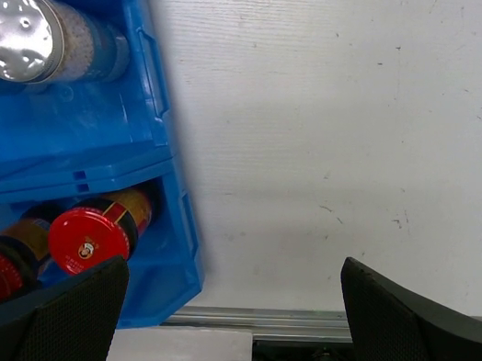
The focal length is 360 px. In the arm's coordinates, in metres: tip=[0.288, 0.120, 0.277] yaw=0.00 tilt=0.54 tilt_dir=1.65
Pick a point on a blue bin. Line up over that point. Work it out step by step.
Blue bin: at (71, 142)
Where the gripper would land: (255, 156)
Error right in the picture ≈ -0.207 m
Error up in the picture ≈ 0.013 m
Picture right, in the arm's axes = (cos(yaw), sin(yaw)) = (cos(0.00), sin(0.00)) = (1.000, 0.000)
Picture up, in the arm's axes = (-sin(yaw), cos(yaw)) = (0.000, 1.000)
Move = error right * picture right + error up * picture up = -0.207 * (1.000, 0.000) + 0.013 * (0.000, 1.000) = (-0.207, 0.013) m
Target = tip + move = (0.288, 0.120) + (-0.207, 0.013) = (0.081, 0.133) m
Length of the move = sqrt((-0.207)^2 + 0.013^2) = 0.207 m
Already lined up (within 0.02 m)? 0.207 >= 0.02, so no
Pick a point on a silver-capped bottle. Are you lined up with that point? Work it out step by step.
Silver-capped bottle: at (28, 39)
Where the gripper would land: (255, 156)
Error right in the picture ≈ -0.141 m
Error up in the picture ≈ 0.098 m
Picture right, in the arm's axes = (cos(yaw), sin(yaw)) = (cos(0.00), sin(0.00)) = (1.000, 0.000)
Picture up, in the arm's axes = (-sin(yaw), cos(yaw)) = (0.000, 1.000)
Move = error right * picture right + error up * picture up = -0.141 * (1.000, 0.000) + 0.098 * (0.000, 1.000) = (-0.141, 0.098) m
Target = tip + move = (0.288, 0.120) + (-0.141, 0.098) = (0.147, 0.218) m
Length of the move = sqrt((-0.141)^2 + 0.098^2) = 0.172 m
Lined up (within 0.02 m)? 0.172 >= 0.02, so no
